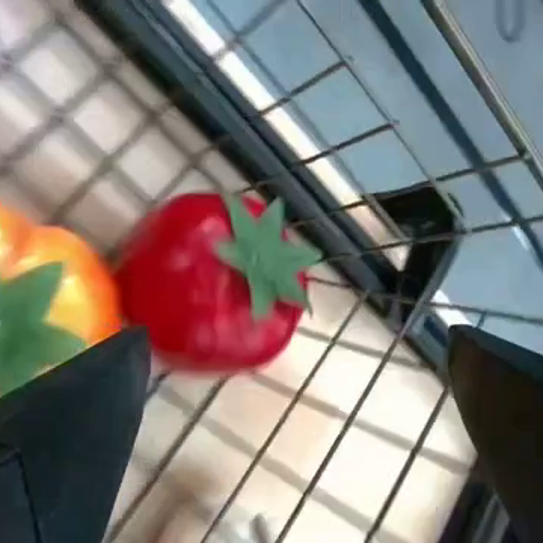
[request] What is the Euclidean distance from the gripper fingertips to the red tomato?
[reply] 6.4 cm.
